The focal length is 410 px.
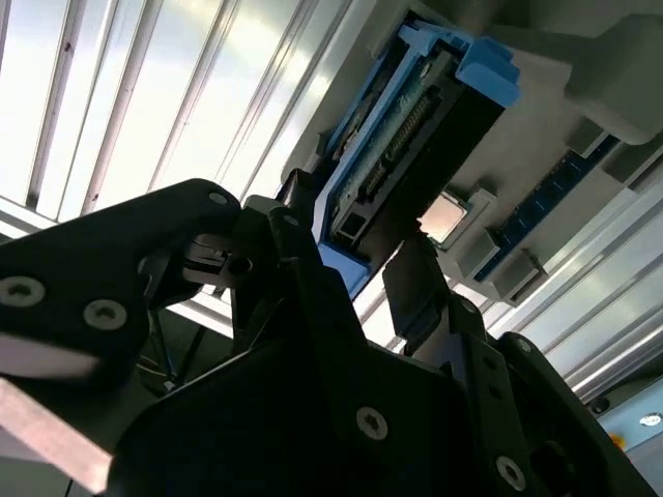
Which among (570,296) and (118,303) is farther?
(570,296)

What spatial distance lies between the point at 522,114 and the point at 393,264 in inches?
6.74

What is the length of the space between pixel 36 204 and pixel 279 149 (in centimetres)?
20.3

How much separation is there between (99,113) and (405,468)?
0.997ft

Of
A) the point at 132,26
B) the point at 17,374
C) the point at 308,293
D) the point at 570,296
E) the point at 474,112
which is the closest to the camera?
the point at 17,374

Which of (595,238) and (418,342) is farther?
(595,238)

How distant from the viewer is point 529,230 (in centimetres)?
27.2

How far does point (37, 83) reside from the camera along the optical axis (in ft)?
0.893

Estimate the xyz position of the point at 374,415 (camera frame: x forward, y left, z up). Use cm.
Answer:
(6.6, -0.7, -2.7)

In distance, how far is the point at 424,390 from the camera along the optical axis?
84 millimetres

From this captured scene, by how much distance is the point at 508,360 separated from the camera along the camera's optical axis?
0.360 feet

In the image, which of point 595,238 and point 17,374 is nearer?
point 17,374

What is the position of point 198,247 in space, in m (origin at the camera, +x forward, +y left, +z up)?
(0.098, 0.031, 0.000)

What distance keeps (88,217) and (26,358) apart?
1.24 inches

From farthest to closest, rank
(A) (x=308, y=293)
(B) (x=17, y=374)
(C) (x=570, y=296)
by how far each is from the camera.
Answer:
(C) (x=570, y=296) → (A) (x=308, y=293) → (B) (x=17, y=374)

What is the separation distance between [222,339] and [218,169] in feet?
4.216

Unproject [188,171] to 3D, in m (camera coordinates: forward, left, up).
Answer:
(0.300, 0.104, 0.055)

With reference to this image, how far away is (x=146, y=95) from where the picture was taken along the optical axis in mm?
273

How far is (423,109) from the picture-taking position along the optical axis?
120mm

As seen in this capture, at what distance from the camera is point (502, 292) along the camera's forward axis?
30.9 centimetres

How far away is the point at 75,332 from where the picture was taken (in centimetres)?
5.9

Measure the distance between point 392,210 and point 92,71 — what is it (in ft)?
0.799

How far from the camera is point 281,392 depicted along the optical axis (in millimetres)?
71
